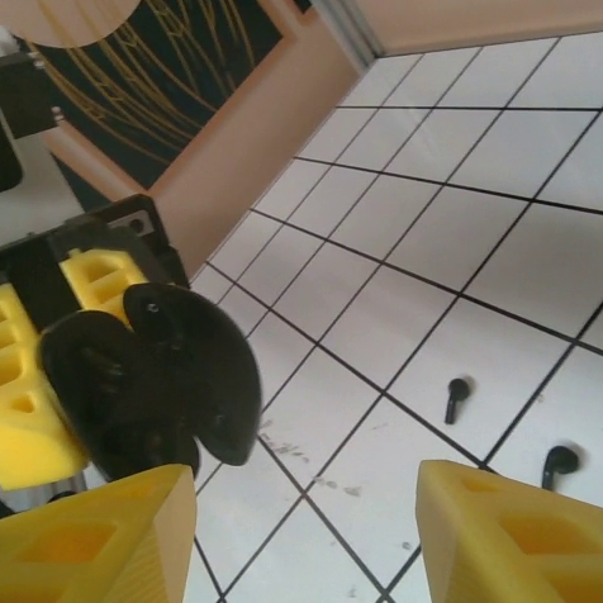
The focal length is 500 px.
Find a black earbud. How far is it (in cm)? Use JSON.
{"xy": [561, 460], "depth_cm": 28.1}
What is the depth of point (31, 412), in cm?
11.8
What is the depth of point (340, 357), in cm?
44.8
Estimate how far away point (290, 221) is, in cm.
63.8
